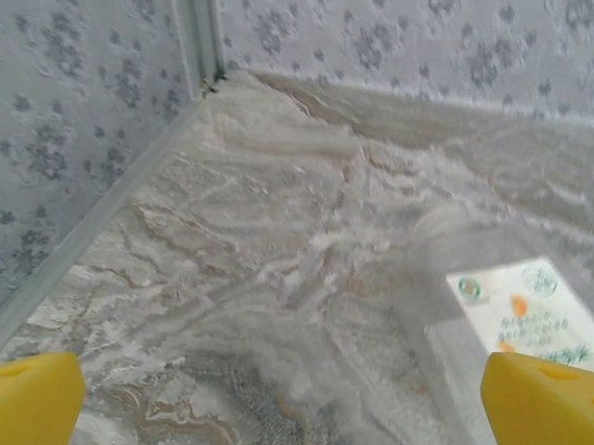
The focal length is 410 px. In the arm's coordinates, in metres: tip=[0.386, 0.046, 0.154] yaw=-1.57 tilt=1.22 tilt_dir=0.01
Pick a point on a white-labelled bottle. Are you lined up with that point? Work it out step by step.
White-labelled bottle: pixel (516, 313)
Where the gripper would land if lowered vertically: below the picture
Gap right in the picture ≈ 0.114 m
Gap up in the picture ≈ 0.069 m
Picture right, in the arm's axes = (cos(yaw), sin(yaw)) = (cos(-1.57), sin(-1.57)) = (0.001, -1.000)
Picture up, in the arm's axes = (-sin(yaw), cos(yaw)) = (1.000, 0.001)
Move = gap right × picture right + gap up × picture up = 0.114 × (0.001, -1.000) + 0.069 × (1.000, 0.001) = (0.069, -0.114) m
Goal = tip + move = (0.386, 0.046) + (0.069, -0.114) = (0.455, -0.068) m
Length of the move = √(0.069² + (-0.114)²) = 0.133 m
Lined up (within 0.02 m)? 0.133 ≥ 0.02, so no
